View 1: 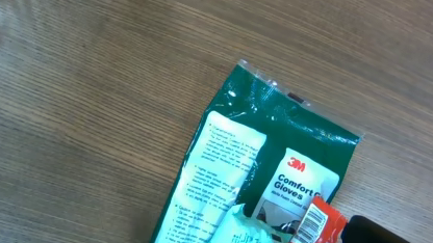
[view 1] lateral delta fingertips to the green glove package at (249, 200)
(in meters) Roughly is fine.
0.07 meters right
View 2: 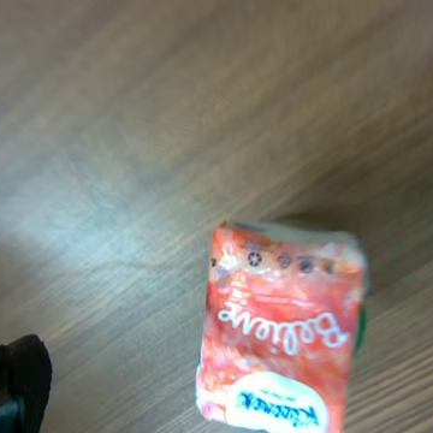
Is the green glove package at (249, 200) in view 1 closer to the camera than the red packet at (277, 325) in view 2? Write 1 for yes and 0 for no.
0
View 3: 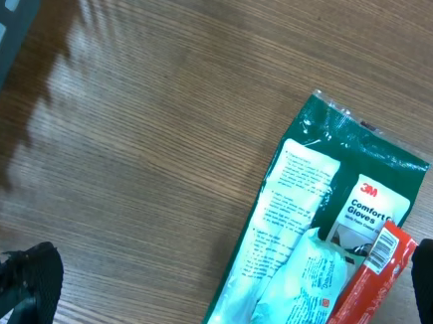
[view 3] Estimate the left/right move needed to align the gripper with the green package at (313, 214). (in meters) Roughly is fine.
0.06 meters right
